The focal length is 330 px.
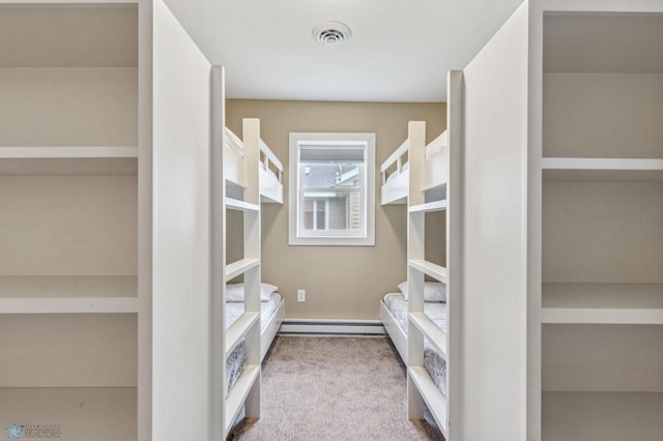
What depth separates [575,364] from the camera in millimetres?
1021

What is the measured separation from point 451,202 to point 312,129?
2.50 metres

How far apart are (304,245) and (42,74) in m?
2.64

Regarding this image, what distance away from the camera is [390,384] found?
88.7 inches

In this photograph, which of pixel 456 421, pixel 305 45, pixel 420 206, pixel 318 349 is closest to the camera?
pixel 456 421

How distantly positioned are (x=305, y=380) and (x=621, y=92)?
2241 mm

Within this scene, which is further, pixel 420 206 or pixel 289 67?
pixel 289 67

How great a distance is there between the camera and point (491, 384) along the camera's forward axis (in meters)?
0.98

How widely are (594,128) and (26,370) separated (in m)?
1.91

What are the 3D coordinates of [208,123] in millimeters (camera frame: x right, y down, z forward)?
(-455, -359, 1236)

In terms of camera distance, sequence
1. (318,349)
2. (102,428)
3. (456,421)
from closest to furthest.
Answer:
(102,428), (456,421), (318,349)

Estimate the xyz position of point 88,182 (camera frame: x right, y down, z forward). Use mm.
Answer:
(-779, -121, 1070)

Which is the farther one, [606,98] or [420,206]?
[420,206]

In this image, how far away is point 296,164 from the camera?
3523mm

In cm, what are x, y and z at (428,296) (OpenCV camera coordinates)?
(84, 66, 288)

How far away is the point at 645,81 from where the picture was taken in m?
1.03

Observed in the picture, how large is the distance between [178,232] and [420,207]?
4.00 feet

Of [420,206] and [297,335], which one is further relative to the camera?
[297,335]

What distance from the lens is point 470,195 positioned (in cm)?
115

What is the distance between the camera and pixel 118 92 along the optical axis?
1.07 meters

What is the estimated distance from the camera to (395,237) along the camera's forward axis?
3.51m

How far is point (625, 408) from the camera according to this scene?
3.18ft

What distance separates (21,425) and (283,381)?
154 cm
